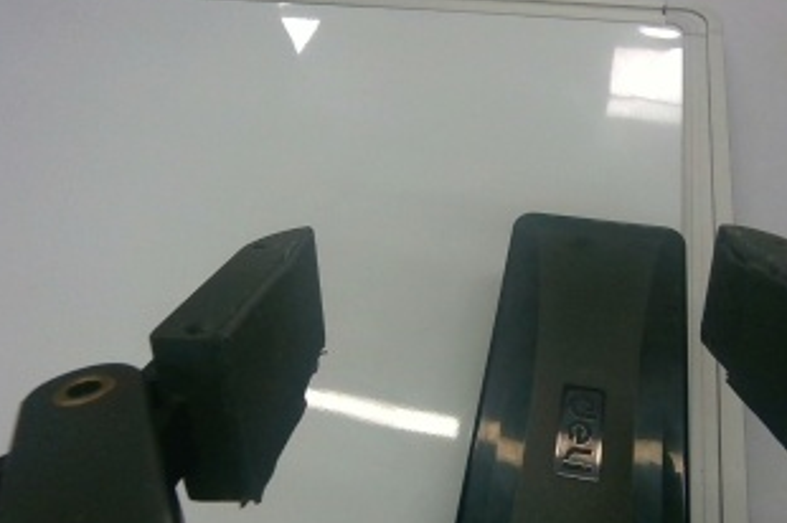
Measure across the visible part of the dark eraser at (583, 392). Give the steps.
Real size: about 4.9 cm
Edge pixels: (483, 392), (686, 392)
Apparent size = 686 - 483 = 203 px
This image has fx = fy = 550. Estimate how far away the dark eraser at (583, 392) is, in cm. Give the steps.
Depth = focal length * real size / apparent size = 550 * 4.9 / 203 = 13.3 cm
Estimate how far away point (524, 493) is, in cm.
12.1
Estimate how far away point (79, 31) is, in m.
0.29
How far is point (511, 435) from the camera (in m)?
0.13
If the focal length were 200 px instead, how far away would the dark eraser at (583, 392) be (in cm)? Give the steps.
Depth = focal length * real size / apparent size = 200 * 4.9 / 203 = 4.8 cm
